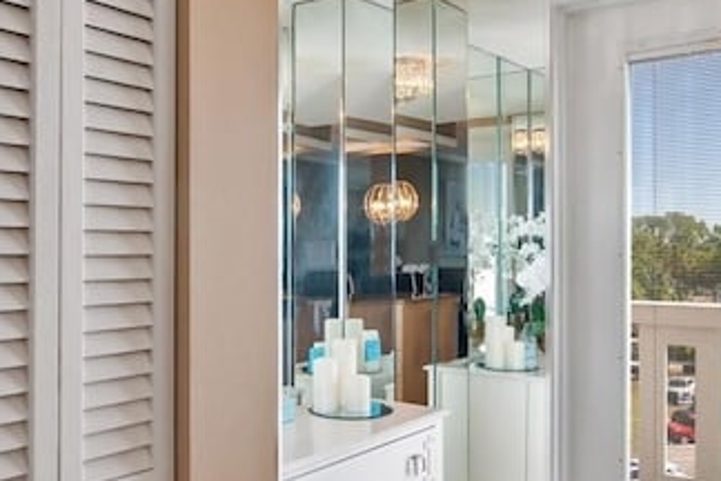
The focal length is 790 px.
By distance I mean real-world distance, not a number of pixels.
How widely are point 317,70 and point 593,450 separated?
5.05 feet

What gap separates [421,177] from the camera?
2780 mm

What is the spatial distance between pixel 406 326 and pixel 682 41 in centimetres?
125

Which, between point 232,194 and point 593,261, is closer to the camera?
point 232,194

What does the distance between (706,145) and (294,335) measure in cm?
138

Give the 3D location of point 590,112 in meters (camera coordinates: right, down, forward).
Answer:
(0.76, -0.43, 2.72)

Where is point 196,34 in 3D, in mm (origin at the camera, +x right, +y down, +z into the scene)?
(-302, -379, 1429)

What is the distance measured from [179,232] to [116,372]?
274 millimetres

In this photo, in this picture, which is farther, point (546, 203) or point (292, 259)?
point (546, 203)

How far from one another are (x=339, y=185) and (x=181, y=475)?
1.24 m

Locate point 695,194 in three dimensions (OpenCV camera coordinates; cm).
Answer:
(102, -14, 255)

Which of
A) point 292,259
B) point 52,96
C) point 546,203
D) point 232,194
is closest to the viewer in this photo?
point 52,96

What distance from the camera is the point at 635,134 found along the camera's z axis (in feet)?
8.68

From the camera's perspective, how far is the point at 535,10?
2.73 metres

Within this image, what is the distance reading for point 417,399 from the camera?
2835mm

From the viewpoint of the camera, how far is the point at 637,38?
8.65 feet

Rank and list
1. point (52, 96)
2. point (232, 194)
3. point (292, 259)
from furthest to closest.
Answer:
1. point (292, 259)
2. point (232, 194)
3. point (52, 96)

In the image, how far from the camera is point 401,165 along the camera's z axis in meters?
2.71

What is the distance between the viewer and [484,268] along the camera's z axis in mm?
2857

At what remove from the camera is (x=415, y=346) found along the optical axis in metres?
2.82

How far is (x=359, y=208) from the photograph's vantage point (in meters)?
2.56

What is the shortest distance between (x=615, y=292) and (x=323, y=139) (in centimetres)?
108

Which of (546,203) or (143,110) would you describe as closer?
(143,110)
